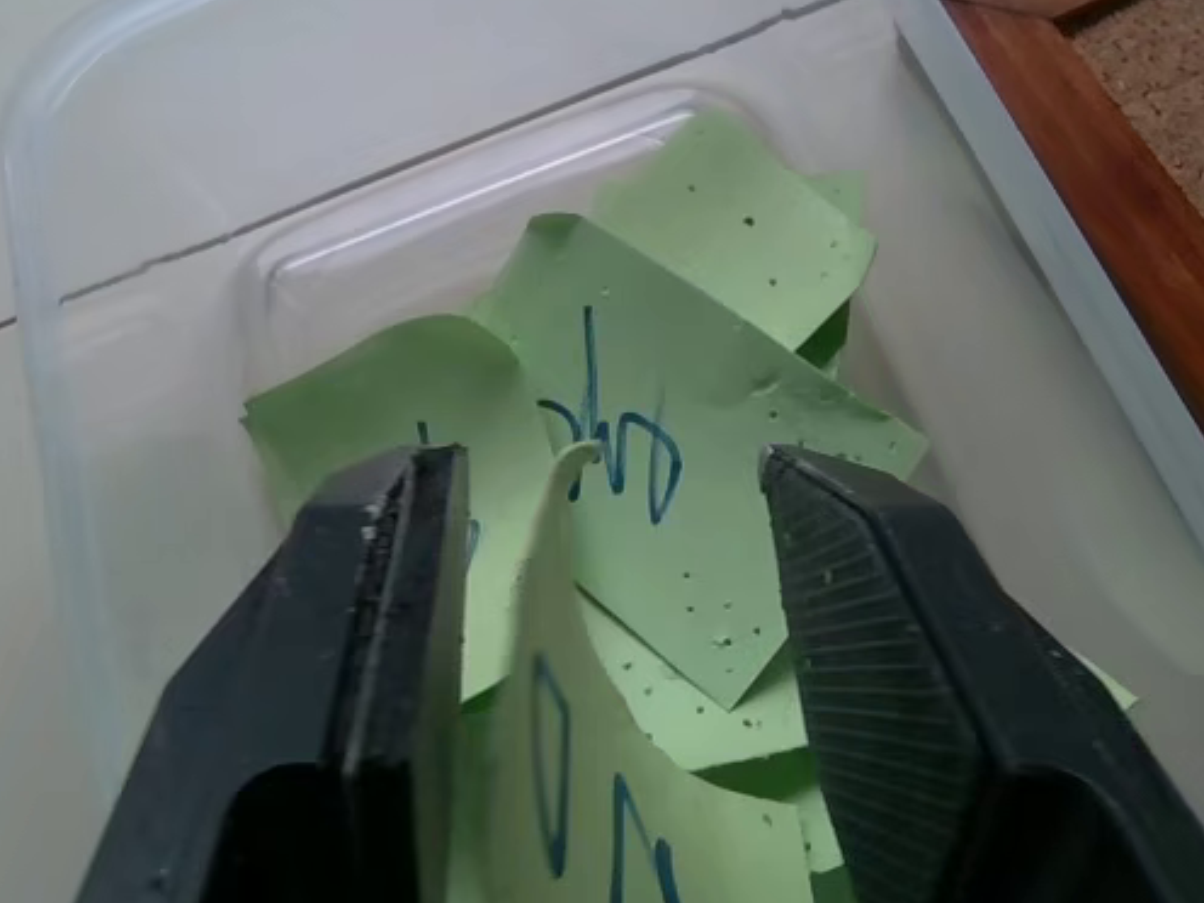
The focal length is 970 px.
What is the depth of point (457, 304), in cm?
17.5
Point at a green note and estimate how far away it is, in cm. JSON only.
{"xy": [642, 367], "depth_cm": 14.9}
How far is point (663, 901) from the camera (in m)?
0.112
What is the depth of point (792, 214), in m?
0.151
